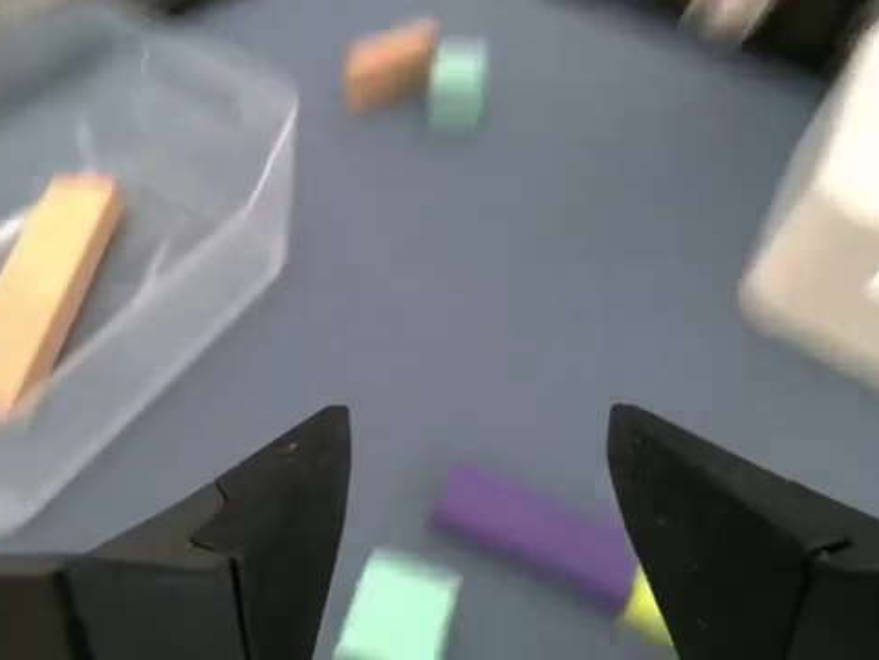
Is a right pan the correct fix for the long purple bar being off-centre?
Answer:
Yes
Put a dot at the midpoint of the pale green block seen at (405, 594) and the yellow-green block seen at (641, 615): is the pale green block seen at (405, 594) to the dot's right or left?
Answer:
Left
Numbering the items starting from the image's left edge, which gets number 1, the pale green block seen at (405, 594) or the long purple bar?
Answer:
The pale green block
